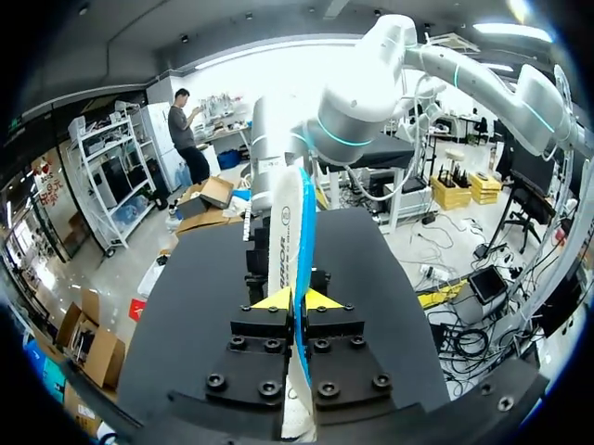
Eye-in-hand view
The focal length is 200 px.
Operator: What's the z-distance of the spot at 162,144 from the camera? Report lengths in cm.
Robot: Estimated at 293.2cm.
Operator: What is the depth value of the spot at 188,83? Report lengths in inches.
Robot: Depth: 131.8in.
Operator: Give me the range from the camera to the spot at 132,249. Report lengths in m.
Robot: Estimated at 1.931m.
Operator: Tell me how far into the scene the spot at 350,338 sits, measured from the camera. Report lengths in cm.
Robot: I'd say 6.9cm.
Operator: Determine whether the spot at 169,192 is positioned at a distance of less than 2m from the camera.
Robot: no
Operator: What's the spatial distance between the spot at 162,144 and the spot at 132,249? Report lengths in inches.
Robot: ~84.5in
